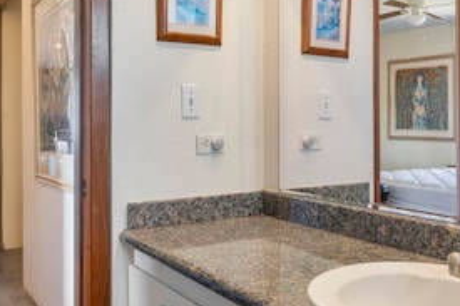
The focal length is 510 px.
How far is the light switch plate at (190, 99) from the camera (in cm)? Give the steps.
Opposite edges: (188, 83), (190, 119)
Real span ≈ 12.7 cm
Span in the image = √((190 - 188)² + (119 - 83)²) = 36 px
Depth = focal length × real span / span in the image = 510 × 12.7 / 36 = 179.9 cm
